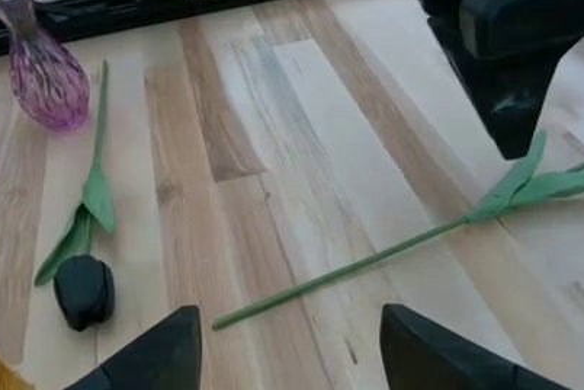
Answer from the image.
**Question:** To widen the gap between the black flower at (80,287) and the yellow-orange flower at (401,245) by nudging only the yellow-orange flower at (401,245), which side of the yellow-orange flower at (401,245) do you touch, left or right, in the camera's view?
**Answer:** Left.

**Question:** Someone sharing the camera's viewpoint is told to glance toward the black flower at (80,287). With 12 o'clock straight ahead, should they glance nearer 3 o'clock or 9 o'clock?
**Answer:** 9 o'clock.

